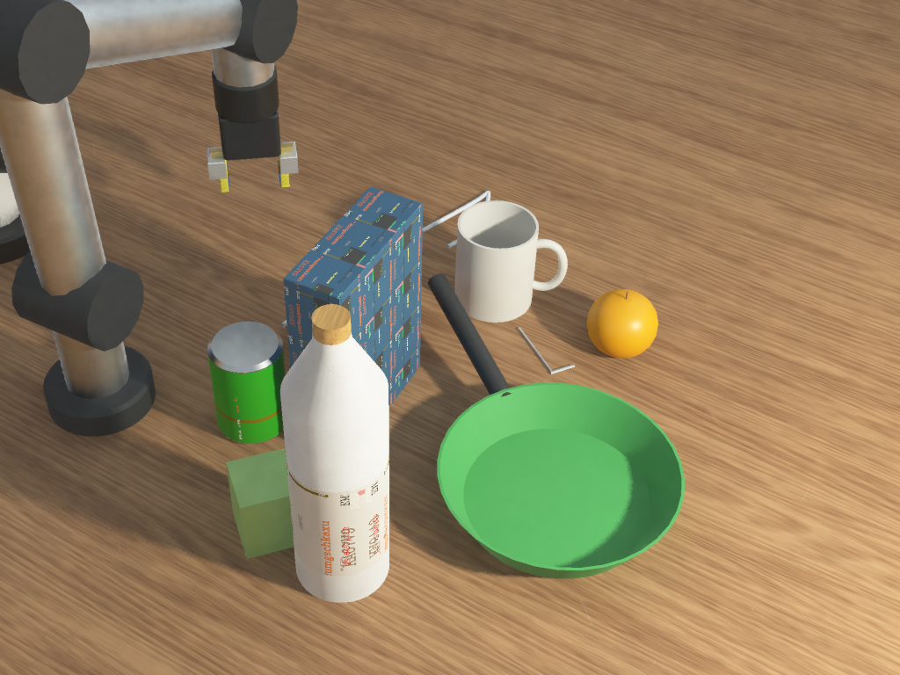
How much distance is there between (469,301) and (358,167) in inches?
12.82

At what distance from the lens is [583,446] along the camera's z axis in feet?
4.205

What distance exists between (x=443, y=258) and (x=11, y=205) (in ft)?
1.693

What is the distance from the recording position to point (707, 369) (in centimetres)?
137.7

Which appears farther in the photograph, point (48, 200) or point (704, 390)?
point (704, 390)

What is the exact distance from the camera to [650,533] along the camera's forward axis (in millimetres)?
1181

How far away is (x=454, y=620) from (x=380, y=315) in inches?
11.79

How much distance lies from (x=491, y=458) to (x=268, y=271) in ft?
1.288

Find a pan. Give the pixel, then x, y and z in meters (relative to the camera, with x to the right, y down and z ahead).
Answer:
(554, 468), at (0.106, 0.133, 1.257)

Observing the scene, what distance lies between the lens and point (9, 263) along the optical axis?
1.477 meters

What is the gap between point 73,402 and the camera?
4.143 feet

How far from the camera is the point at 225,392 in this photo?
4.022ft

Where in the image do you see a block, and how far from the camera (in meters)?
(261, 502), 1.124 meters

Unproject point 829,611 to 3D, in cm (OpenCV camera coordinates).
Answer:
(35.0, 25.3, 114.4)

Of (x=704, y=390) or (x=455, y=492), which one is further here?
(x=704, y=390)

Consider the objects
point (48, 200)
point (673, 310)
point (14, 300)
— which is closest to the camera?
point (48, 200)

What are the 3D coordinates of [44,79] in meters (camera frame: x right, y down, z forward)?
(-0.327, -0.208, 1.001)

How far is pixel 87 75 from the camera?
1793 mm

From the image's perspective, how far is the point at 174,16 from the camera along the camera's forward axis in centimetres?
115.0
